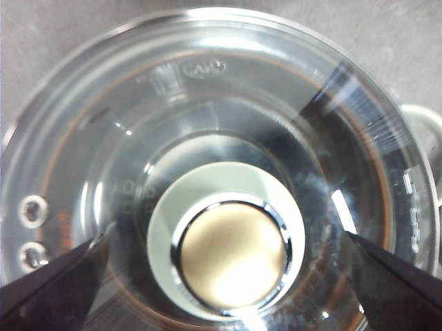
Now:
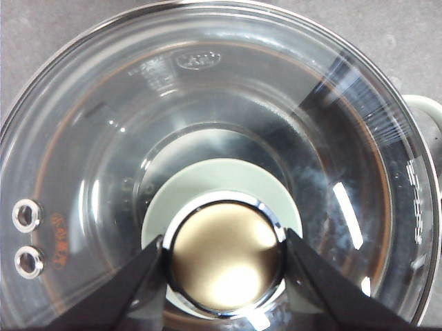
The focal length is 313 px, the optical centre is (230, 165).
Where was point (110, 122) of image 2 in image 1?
[116, 127]
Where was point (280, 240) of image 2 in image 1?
[286, 241]
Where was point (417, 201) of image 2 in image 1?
[414, 210]
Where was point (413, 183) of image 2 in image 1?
[410, 191]
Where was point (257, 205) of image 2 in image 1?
[263, 206]
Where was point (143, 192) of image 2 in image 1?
[145, 196]
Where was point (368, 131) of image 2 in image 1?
[368, 139]
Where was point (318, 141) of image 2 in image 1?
[319, 149]
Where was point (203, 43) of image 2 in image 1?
[209, 53]
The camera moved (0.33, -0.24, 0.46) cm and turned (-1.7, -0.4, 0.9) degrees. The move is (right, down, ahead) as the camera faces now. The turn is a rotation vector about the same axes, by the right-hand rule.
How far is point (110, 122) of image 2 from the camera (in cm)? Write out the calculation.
In image 1: (116, 127)
Lens distortion: small
With the camera's turn undone = (116, 127) rotated by (1.7, 0.4, -0.9) degrees = (117, 119)
Parallax in x = 117 - 110 = 7 px, too small to triangulate
Depth ≈ 20.6 cm
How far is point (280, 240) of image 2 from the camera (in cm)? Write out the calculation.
In image 1: (286, 241)
Lens distortion: small
With the camera's turn undone = (286, 241) rotated by (1.7, 0.4, -0.9) degrees = (289, 230)
Parallax in y = 230 - 240 = -10 px
Pixels from centre = 230 - 165 = 65 px
Depth = (focal length · move down - pixels from centre · move ahead) / parallax = (313 · (-0.24) - 65 · 0.46) / (-10) = (-75.12 - 29.9) / (-10) = -105.02 / (-10) = 10.5 cm
